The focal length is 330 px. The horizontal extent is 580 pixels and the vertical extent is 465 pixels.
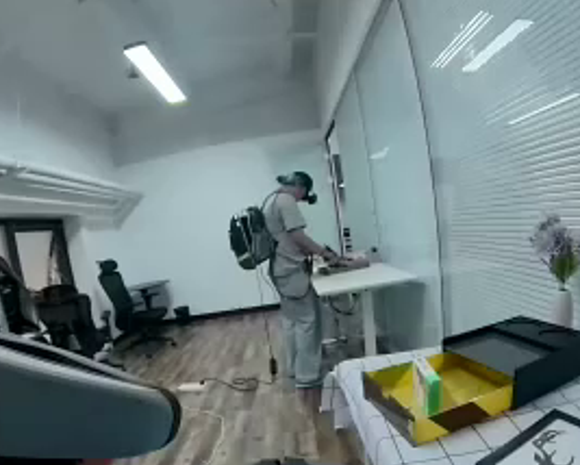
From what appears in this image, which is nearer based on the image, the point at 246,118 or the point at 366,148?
the point at 366,148

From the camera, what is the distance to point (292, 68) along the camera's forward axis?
4.585m

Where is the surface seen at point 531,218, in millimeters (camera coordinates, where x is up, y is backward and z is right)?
(72, -922, 757)

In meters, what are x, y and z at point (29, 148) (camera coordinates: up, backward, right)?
(0.952, -2.832, -2.587)

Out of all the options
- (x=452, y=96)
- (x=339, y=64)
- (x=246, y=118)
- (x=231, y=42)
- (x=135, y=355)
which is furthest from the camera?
(x=246, y=118)

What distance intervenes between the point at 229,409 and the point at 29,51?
384.5 cm

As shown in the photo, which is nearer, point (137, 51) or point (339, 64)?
point (137, 51)

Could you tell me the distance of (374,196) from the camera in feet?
8.731

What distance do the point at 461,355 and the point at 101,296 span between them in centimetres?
415.1

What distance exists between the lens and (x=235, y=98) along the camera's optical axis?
4714 millimetres

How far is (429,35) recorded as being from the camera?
4.567 ft

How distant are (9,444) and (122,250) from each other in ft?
16.303

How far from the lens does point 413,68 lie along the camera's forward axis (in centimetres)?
161.7

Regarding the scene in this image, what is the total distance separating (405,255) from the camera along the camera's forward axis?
206.7 centimetres

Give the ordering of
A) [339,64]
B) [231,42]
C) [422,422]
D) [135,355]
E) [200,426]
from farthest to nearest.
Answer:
[231,42] > [135,355] > [339,64] > [200,426] > [422,422]

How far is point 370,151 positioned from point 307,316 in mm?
1386

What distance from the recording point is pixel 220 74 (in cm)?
445.4

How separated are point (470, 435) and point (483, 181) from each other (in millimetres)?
1025

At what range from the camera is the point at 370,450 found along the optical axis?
469mm

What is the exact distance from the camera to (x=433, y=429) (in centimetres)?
41.7

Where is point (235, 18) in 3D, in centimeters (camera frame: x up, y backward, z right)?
(231.4, -333.3, -55.8)

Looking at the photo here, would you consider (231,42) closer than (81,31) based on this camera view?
No

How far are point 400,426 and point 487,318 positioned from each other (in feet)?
3.195
